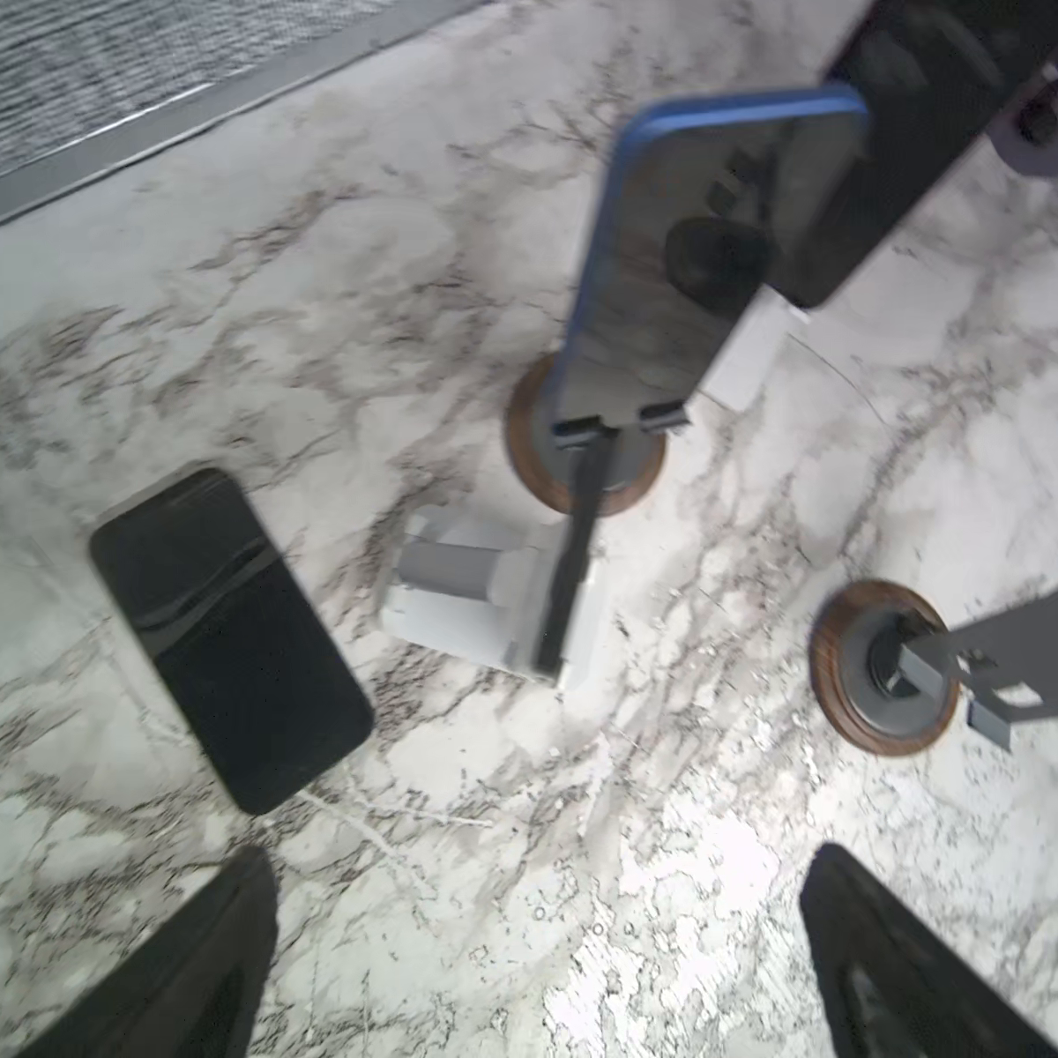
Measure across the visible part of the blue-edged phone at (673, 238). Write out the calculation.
Actual span ≈ 13.5 cm
Edges: (555, 408), (777, 92)
Span in the image = √((777 − 555)² + (408 − 92)²) = 386 px
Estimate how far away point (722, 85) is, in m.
0.402
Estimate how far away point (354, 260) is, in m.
0.332
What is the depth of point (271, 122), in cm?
33.7
